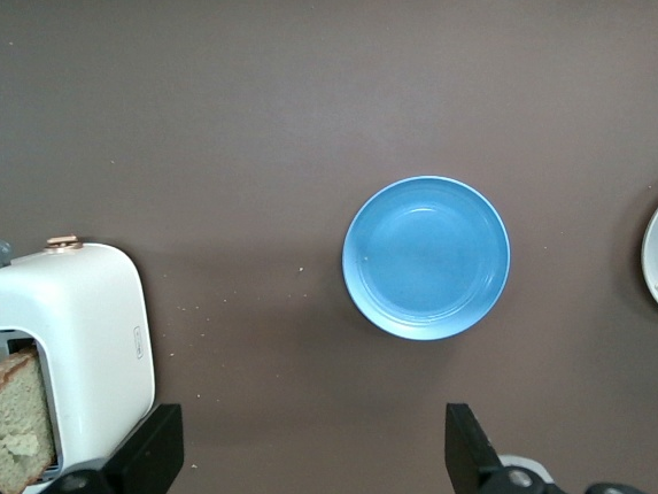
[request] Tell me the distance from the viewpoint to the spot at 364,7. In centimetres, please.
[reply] The spot at 364,7 sits about 50.1 cm away.
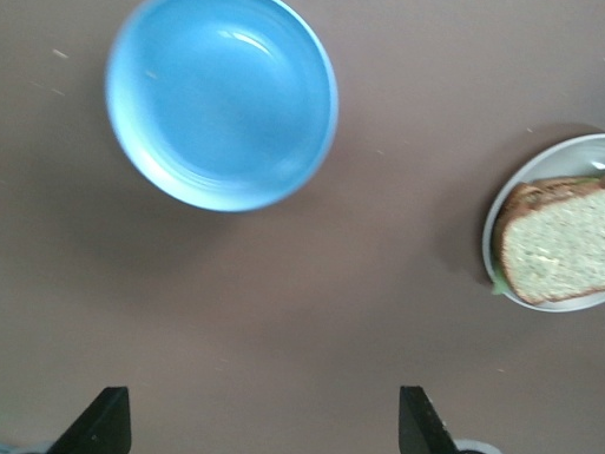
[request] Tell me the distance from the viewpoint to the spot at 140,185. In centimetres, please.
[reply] The spot at 140,185 sits about 45.0 cm away.
